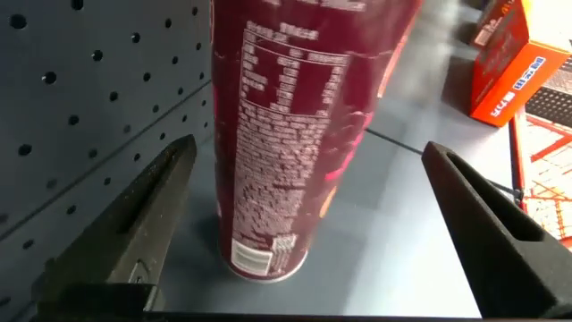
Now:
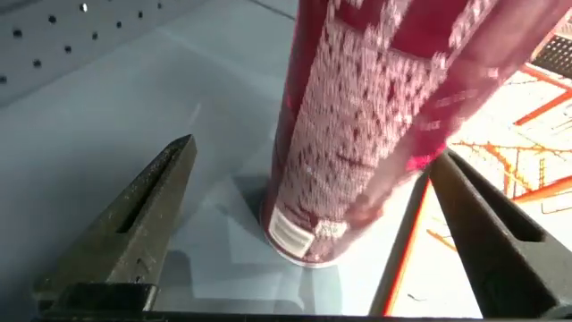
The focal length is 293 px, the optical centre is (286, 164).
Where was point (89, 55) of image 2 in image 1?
hidden
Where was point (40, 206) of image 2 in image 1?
out of view
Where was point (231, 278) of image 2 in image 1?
out of view
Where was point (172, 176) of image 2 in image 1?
on the gripper
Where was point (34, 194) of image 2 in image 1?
out of view
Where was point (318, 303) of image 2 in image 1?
out of view
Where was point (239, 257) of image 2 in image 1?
out of view
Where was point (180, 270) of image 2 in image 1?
out of view
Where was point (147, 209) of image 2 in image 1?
on the gripper
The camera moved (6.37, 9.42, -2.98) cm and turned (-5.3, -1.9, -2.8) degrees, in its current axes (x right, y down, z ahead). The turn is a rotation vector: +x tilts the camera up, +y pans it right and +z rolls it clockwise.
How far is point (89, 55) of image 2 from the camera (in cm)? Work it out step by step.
Match in image 1: hidden, so can't triangulate
Estimated depth ~ 24.9 cm
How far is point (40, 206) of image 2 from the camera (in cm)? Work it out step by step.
Match in image 1: out of view, so can't triangulate
Estimated depth ~ 17.4 cm
